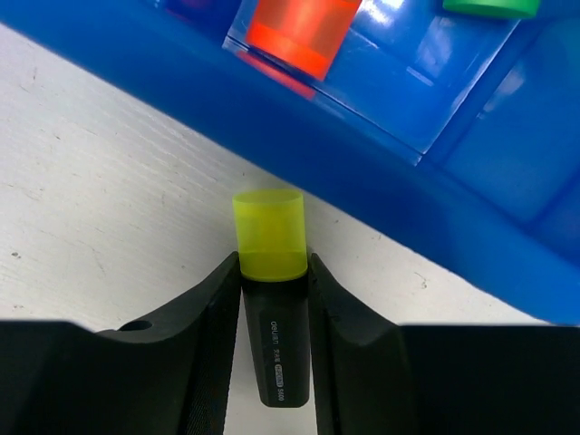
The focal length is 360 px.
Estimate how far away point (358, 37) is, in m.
0.112
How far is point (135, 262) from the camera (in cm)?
15.1
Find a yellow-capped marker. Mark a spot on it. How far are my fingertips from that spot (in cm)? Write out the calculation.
Where the fingertips would meet: pixel (275, 262), depth: about 14.9 cm
Yellow-capped marker: pixel (270, 230), depth: about 12.9 cm
Forward = object depth - fingertip depth = 12.9 - 14.9 = -2.0 cm
Right of the fingertips: about -0.1 cm
Down from the fingertips: about -1.4 cm
Total distance = sqrt(forward^2 + right^2 + down^2) = sqrt((-2.0)^2 + (-0.1)^2 + (-1.4)^2) = 2.4 cm
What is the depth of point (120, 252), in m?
0.149
